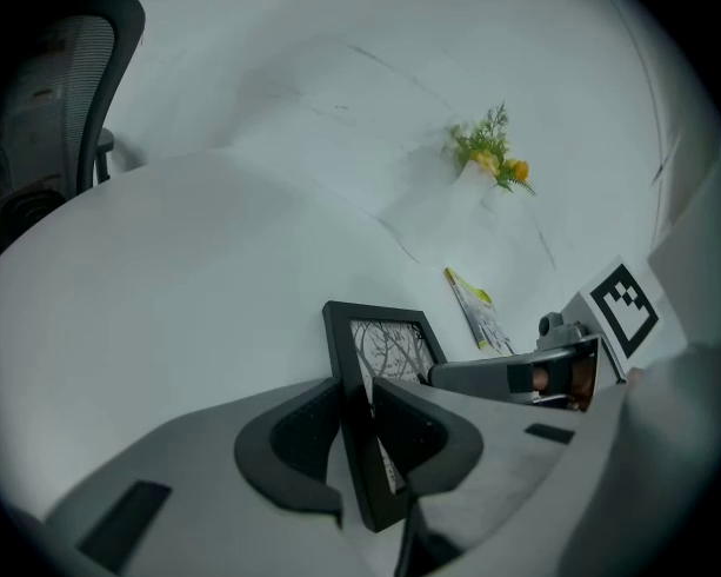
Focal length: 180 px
From the lens, point (375, 360) is about one hundred thirty-four millimetres away.
The distance separating point (273, 247) and point (313, 165) is roughly three hundred two millimetres.
Looking at point (313, 165) and point (273, 247), the one further back is point (313, 165).
